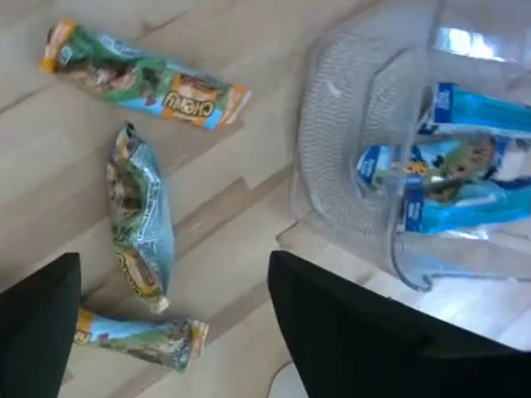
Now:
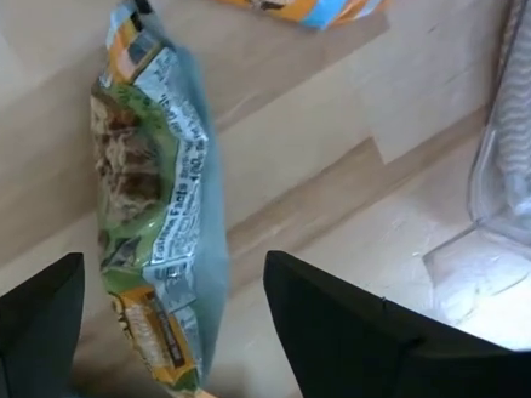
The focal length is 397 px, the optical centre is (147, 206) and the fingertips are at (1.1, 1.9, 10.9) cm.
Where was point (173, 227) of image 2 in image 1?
[146, 222]
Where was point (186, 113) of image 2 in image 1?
[151, 171]
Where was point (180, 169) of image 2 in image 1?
[148, 195]
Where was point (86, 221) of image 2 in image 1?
[104, 221]
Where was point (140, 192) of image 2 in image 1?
[130, 206]
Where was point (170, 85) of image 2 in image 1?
[144, 160]
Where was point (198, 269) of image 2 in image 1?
[159, 245]
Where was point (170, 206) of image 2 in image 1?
[145, 212]
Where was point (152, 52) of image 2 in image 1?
[136, 146]
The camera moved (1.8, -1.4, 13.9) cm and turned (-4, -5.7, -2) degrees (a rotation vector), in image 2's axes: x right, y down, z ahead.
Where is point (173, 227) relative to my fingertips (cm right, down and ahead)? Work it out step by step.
In image 1: (146, 222)
Lens distortion: small
With the camera's turn undone = (146, 222) rotated by (4, 5.7, 2) degrees = (186, 195)
Disparity in y = 195 - 227 = -32 px
Pixels from centre = 195 - 206 = -11 px
Depth = (focal length * move down - pixels from centre * move ahead) / disparity = (397 * (-1.4) - (-11) * 13.9) / (-32) = (-555.8 - (-152.9)) / (-32) = -402.9 / (-32) = 12.6 cm
Right of the camera = (x - centre x) * depth / focal length = (173 - 147) * 12.6 / 397 = 0.8 cm
Down from the camera = (y - centre y) * depth / focal length = (227 - 206) * 12.6 / 397 = 0.7 cm
Offset = (right, down, depth) - fingertips = (0.8, 0.7, 12.6) - (1.1, 1.9, 10.9) = (-0.3, -1.2, 1.7) cm
Between the fingers? no
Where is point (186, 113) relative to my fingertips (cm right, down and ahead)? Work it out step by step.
In image 1: (151, 171)
Lens distortion: small
With the camera's turn undone = (151, 171) rotated by (4, 5.7, 2) degrees = (193, 143)
Disparity in y = 143 - 113 = 30 px
Pixels from centre = 143 - 206 = -63 px
Depth = (focal length * move down - pixels from centre * move ahead) / disparity = (397 * (-1.4) - (-63) * 13.9) / 30 = (-555.8 - (-875.7)) / 30 = 319.9 / 30 = 10.7 cm
Right of the camera = (x - centre x) * depth / focal length = (186 - 147) * 10.7 / 397 = 1.1 cm
Down from the camera = (y - centre y) * depth / focal length = (113 - 206) * 10.7 / 397 = -2.5 cm
Offset = (right, down, depth) - fingertips = (1.1, -2.5, 10.7) - (1.1, 1.9, 10.9) = (0.0, -4.4, -0.2) cm
Between the fingers? no
